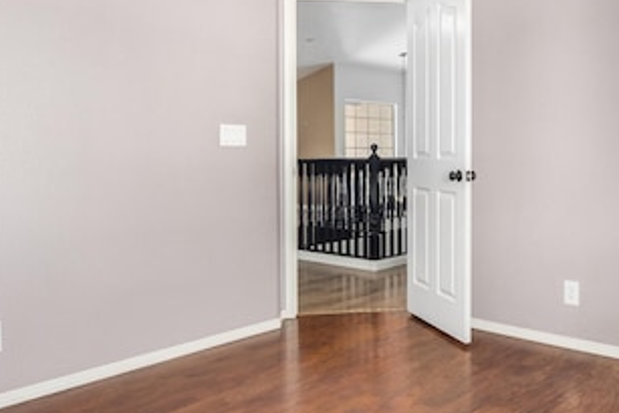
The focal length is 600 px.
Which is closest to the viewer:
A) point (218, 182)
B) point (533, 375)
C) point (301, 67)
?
point (533, 375)

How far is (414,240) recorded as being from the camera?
12.3 feet

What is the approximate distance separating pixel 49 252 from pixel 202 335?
3.04 feet

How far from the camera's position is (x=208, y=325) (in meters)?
3.49

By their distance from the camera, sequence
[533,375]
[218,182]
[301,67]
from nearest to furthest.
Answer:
1. [533,375]
2. [218,182]
3. [301,67]

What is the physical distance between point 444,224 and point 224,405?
4.93ft

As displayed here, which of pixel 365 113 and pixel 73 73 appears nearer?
pixel 73 73

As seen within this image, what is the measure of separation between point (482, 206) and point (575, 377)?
1.14m

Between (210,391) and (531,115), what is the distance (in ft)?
6.96

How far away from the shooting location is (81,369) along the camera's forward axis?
119 inches

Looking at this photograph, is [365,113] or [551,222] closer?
[551,222]

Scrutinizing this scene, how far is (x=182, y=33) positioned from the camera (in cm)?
327

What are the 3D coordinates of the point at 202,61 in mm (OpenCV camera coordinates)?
(-550, -796, 3362)

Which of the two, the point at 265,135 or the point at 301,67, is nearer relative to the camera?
the point at 265,135

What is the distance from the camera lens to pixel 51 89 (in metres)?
2.87

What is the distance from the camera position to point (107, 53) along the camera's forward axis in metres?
3.02

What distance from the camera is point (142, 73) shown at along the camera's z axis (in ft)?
10.3

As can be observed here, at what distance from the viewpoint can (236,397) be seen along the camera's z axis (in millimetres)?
2725

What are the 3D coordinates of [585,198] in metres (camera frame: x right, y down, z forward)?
(1.46, -0.04, 2.94)

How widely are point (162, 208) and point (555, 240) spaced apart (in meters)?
2.07

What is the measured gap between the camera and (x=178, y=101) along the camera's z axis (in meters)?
3.28

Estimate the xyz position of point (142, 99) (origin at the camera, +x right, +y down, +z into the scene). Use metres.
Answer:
(-0.80, -0.54, 3.16)

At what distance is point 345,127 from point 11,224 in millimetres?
7562
